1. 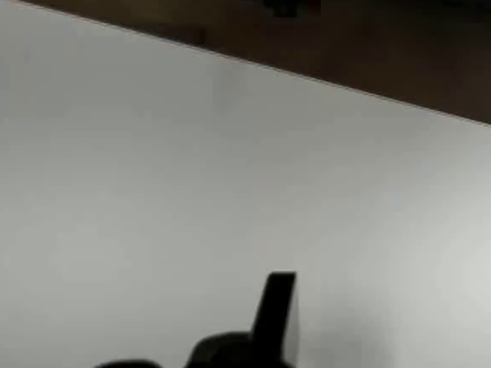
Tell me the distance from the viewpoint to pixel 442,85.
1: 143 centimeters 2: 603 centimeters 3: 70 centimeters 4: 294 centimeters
1
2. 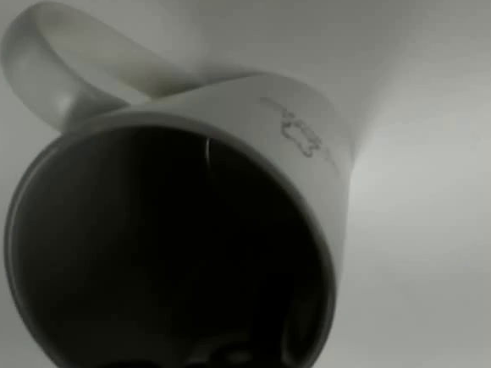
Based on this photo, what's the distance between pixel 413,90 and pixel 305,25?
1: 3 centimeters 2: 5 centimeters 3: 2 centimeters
2
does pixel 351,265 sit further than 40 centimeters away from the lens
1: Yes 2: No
2
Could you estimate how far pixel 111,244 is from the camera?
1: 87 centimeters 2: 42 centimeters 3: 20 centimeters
3
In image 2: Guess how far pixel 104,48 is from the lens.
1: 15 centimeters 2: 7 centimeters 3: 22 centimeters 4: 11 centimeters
3
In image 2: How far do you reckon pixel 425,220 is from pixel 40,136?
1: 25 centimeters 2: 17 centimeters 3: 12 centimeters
2
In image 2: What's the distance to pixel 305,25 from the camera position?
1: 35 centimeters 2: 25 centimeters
2
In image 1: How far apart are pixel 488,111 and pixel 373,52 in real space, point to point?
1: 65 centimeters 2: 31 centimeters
2
